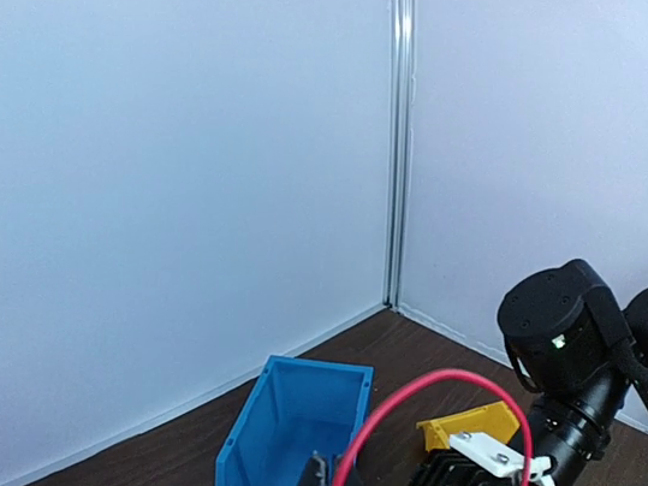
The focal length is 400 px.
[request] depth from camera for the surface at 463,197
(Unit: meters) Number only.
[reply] 0.752
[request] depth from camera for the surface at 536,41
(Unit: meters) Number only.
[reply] 0.556
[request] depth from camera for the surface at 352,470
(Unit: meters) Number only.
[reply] 0.081
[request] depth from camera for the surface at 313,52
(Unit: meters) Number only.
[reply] 0.628
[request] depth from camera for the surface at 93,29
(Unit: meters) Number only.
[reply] 0.396
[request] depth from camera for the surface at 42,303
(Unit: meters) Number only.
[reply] 0.440
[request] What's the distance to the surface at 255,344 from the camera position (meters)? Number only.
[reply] 0.712
